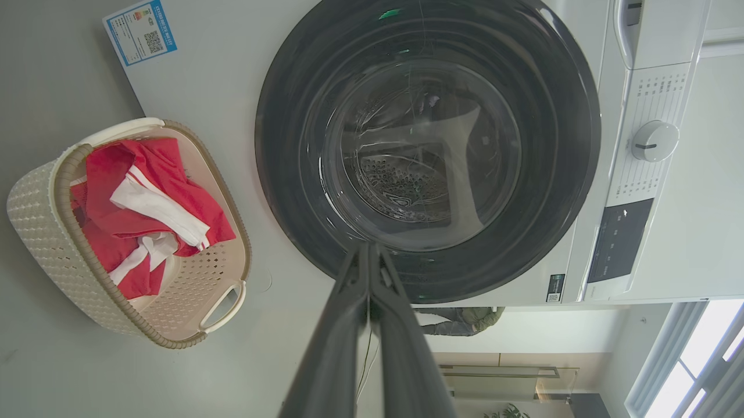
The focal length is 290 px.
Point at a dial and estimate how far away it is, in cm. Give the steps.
Location: (653, 140)
Opposite edges: (650, 161), (660, 120)
Size in the image = √((660 - 650)² + (161 - 120)²) = 42 px
Physical size ≈ 4.4 cm
Depth = focal length · physical size / size in the image = 290 · 4.4 / 42 = 30.4 cm
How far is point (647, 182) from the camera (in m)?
0.328
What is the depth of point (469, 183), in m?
0.373
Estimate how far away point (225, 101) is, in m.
0.333
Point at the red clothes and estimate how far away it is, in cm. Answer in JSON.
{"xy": [150, 197], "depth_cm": 29.6}
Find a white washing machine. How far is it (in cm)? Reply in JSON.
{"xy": [232, 76], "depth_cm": 31.8}
